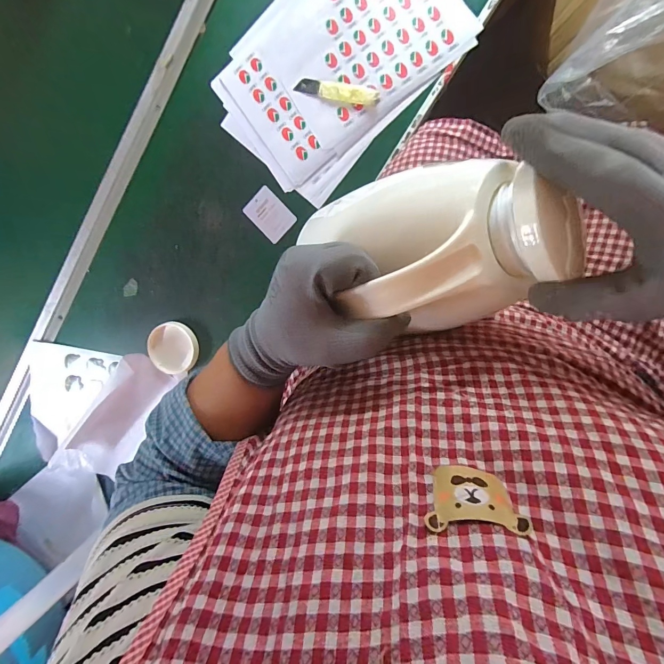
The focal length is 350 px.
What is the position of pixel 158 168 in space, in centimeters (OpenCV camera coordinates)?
(-25.6, -24.1, 51.2)

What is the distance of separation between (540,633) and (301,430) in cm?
15.4

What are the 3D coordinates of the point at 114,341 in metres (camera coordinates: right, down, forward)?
(-0.347, 0.015, 0.556)

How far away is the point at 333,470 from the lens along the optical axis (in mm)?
206

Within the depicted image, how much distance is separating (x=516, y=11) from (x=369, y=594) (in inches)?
27.61

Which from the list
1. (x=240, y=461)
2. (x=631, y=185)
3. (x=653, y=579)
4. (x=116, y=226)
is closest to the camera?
(x=653, y=579)

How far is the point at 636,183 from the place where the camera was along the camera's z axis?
0.537 ft

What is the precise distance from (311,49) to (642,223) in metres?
0.464

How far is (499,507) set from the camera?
16.8 cm

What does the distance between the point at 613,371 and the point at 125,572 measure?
0.368 m

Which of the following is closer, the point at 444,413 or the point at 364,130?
the point at 444,413

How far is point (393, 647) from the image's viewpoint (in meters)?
0.139

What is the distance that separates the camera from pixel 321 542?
177mm

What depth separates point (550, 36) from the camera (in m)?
0.485

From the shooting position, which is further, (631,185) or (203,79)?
(203,79)

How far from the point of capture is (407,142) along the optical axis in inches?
17.84

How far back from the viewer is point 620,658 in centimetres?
13.0

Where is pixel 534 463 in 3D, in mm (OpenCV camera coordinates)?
(106, 69, 183)

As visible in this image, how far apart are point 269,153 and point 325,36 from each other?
15.9 centimetres

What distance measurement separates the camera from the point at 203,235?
20.47 inches

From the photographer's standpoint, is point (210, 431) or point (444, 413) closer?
point (444, 413)

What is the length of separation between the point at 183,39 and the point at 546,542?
26.10 inches

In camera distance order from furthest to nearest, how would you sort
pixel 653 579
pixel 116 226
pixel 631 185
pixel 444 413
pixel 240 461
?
1. pixel 116 226
2. pixel 240 461
3. pixel 444 413
4. pixel 631 185
5. pixel 653 579
